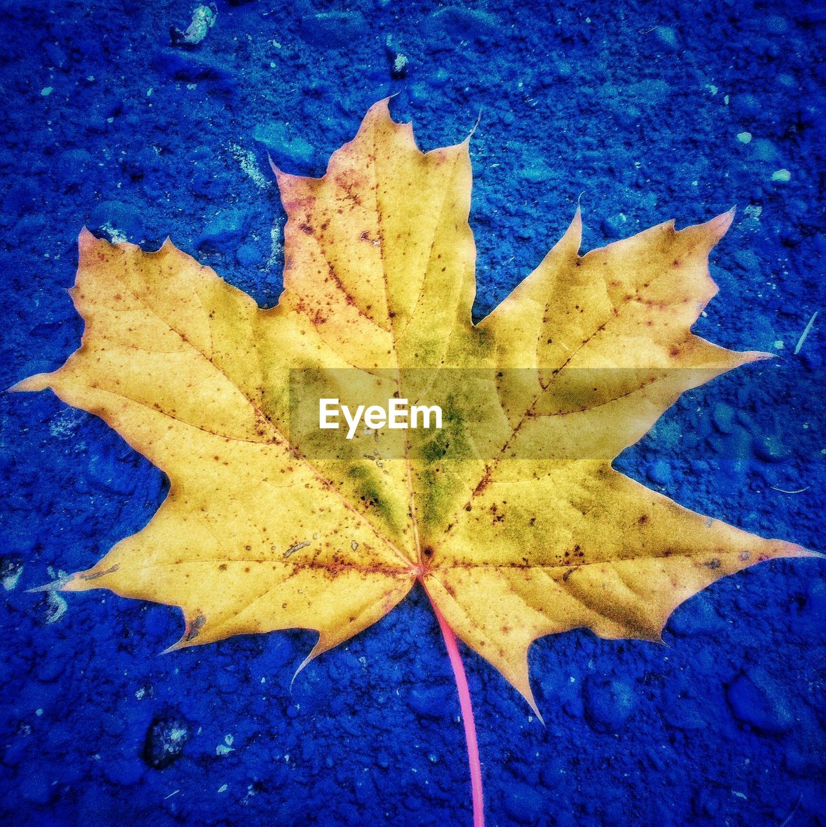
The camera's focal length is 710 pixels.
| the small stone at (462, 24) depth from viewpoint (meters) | 0.162 |
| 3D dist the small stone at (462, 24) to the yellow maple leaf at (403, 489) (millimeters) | 108 |
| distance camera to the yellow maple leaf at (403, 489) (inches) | 5.1 |
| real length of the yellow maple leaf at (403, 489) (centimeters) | 14.5 |
